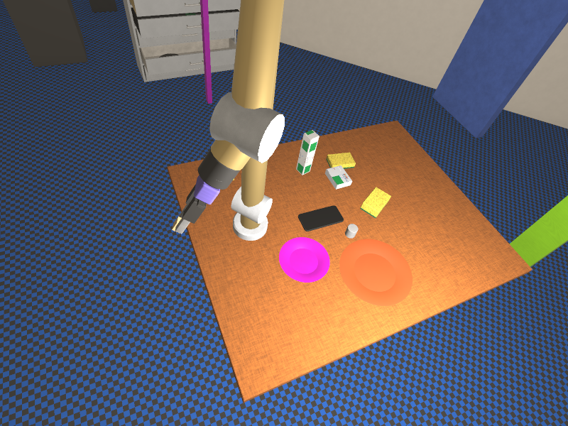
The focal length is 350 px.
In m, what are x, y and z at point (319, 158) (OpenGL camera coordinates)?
(0.148, 0.225, -1.440)

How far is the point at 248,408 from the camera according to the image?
1.520 metres

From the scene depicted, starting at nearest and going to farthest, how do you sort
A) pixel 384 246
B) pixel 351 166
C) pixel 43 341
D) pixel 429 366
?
1. pixel 384 246
2. pixel 351 166
3. pixel 43 341
4. pixel 429 366

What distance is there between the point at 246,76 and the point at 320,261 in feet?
2.332

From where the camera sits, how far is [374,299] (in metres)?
1.071

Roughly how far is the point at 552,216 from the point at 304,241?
1.494 metres

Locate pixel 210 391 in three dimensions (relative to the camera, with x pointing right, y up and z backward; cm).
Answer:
(-32.5, -79.1, -154.1)

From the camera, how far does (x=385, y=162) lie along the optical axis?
1.476 metres

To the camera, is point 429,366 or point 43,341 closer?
point 43,341

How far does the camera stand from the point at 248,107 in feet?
1.863

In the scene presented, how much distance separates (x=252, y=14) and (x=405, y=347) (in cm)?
171.5

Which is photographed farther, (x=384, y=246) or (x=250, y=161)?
(x=384, y=246)

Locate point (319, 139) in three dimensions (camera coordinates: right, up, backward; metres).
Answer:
(0.156, 0.320, -1.513)

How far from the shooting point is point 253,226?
113.5 centimetres

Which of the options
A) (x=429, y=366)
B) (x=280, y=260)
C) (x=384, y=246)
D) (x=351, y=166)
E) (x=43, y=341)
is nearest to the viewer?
(x=280, y=260)

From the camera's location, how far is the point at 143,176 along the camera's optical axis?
2.229 metres

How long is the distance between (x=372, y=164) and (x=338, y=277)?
57.0 centimetres

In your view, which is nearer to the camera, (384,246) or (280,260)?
(280,260)

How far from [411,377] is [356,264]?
0.908 metres

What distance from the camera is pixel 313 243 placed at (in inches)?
45.92

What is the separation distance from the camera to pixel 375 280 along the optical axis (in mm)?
1123

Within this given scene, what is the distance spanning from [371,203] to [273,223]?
36.9 cm

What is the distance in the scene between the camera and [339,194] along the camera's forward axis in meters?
1.332
